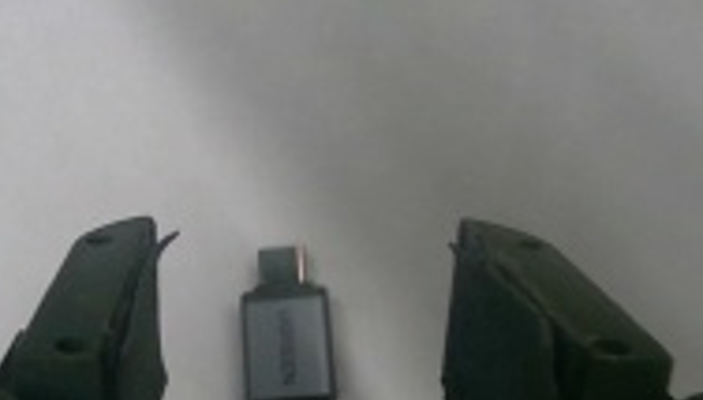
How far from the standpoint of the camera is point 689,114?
15.4 cm

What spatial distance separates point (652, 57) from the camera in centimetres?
15.9

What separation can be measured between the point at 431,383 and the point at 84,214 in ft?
0.224

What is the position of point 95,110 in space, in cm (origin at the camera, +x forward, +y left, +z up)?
(15.3, 4.9, 1.7)

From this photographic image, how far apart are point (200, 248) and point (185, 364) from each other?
2.1cm

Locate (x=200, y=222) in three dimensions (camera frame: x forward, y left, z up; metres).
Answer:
(0.144, 0.027, -0.004)

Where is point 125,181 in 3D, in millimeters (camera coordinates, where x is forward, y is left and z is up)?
(147, 42, 3)

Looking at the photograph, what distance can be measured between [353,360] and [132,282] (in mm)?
58

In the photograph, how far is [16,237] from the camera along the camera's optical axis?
142 mm

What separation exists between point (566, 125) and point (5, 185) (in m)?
0.103

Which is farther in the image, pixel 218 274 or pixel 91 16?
pixel 91 16

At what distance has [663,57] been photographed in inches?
6.25

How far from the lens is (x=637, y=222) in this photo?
145 millimetres

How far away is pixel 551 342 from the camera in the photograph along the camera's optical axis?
7.8 cm

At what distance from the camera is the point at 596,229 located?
145 millimetres

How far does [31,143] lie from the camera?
14.9 centimetres

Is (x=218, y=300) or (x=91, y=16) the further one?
(x=91, y=16)

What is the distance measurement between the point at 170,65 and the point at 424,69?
4.8 cm

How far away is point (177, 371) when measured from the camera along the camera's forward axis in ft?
0.435

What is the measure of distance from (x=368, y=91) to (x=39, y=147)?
0.063 m
